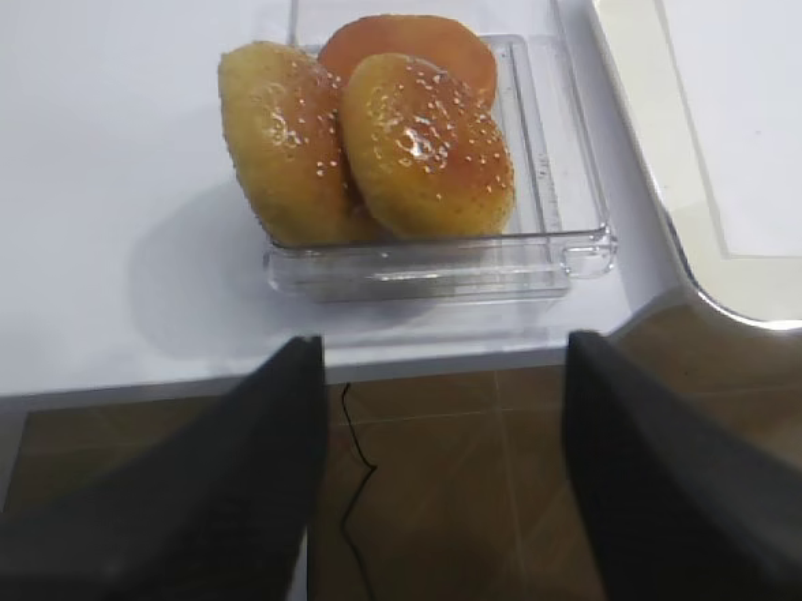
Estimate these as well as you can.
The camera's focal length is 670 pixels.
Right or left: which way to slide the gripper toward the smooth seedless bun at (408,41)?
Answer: left
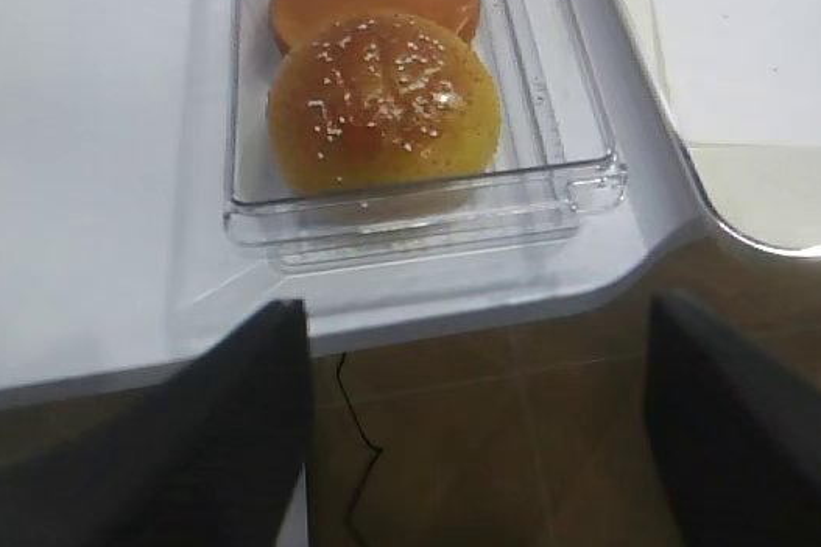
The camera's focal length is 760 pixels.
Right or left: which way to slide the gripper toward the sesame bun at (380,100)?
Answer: left
